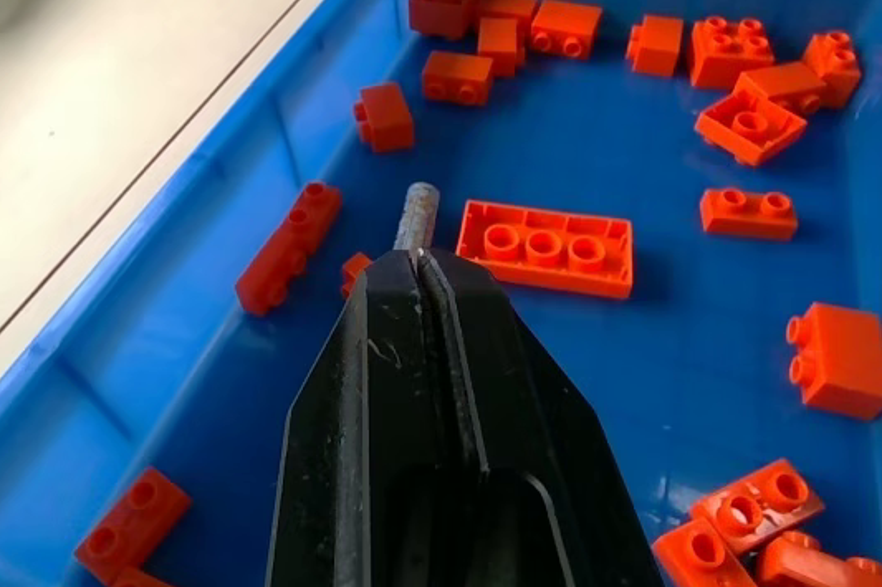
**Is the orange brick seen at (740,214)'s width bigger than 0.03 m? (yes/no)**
No.

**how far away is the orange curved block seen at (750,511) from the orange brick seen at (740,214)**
10.8 cm.

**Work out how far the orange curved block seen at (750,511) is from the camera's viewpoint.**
16.5 cm.

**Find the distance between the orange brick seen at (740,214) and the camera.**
23.1 cm.

